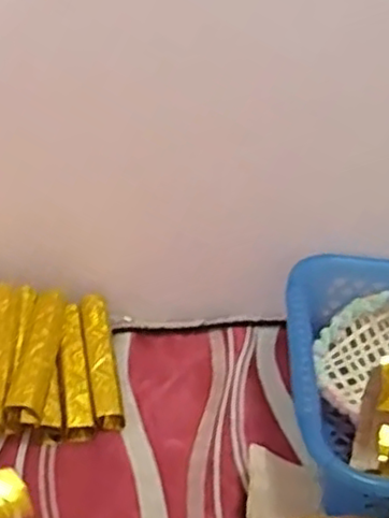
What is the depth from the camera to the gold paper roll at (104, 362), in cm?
59.7
